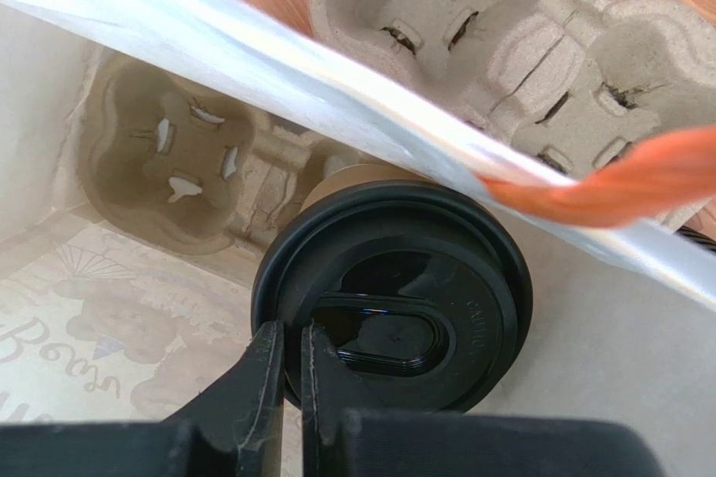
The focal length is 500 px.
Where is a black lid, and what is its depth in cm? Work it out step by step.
Pixel: (394, 264)
Opposite edges: (254, 288), (531, 300)
Apparent size = sqrt((531 - 254)**2 + (300 - 288)**2) = 277 px
Physical size ~ 8.4 cm
Distance from the camera = focal length * physical size / apparent size = 500 * 8.4 / 277 = 15.2 cm
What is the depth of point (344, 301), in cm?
14.5
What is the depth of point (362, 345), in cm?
15.4
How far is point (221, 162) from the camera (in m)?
0.28
